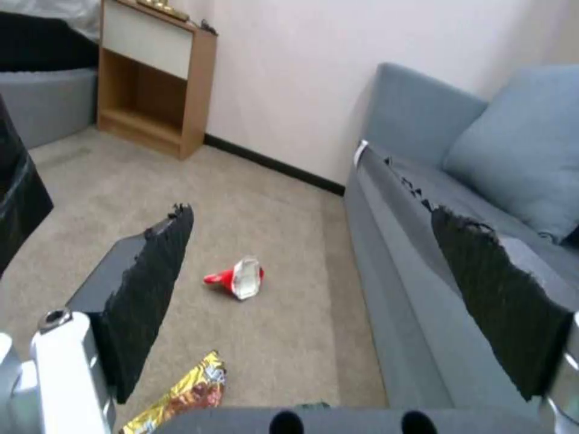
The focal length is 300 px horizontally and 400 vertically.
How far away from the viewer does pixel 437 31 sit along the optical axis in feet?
4.726

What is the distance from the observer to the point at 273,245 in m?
1.031

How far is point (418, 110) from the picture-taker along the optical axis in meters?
1.405

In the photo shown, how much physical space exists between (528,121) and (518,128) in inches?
1.17

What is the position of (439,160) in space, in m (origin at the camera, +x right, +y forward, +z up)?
(0.725, 1.420, 0.208)

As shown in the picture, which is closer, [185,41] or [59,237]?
[59,237]

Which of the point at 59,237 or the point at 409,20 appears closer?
the point at 59,237

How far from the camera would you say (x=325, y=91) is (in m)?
1.556

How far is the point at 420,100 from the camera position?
139.8 centimetres

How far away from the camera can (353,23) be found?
1.456 metres

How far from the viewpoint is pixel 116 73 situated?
135.4 centimetres

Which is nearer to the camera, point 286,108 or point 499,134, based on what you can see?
point 499,134

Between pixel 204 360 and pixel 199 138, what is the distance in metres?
1.152

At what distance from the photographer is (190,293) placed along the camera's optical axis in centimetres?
71.8

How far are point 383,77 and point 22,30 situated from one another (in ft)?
4.580

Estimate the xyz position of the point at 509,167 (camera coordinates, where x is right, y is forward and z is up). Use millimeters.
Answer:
(744, 989, 127)

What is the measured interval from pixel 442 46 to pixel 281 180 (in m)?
0.951

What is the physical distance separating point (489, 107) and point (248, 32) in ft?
3.811

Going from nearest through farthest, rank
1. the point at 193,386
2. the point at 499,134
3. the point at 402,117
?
the point at 193,386, the point at 499,134, the point at 402,117

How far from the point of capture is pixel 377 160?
105.6cm

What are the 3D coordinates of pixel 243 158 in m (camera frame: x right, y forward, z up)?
(-0.263, 1.655, 0.249)

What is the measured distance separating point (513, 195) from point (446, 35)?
79.9 centimetres

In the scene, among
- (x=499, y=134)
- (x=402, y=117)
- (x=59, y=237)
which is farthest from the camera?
(x=402, y=117)
